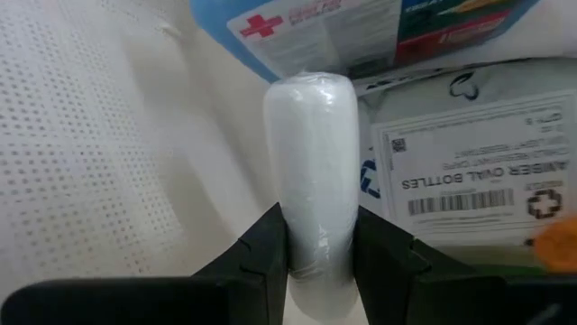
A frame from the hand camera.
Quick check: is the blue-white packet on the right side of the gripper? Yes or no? yes
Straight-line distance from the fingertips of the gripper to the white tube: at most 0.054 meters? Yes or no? yes
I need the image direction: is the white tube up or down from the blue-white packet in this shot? down
